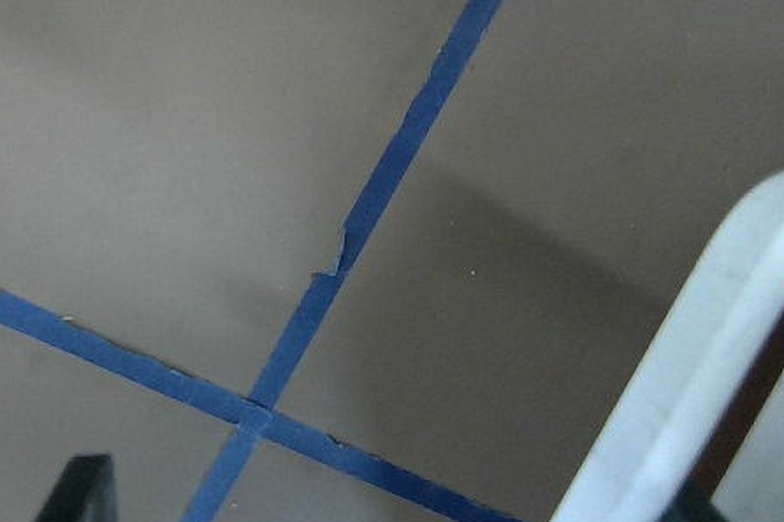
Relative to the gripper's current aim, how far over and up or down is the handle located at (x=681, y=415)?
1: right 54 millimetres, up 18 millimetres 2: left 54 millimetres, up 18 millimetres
1
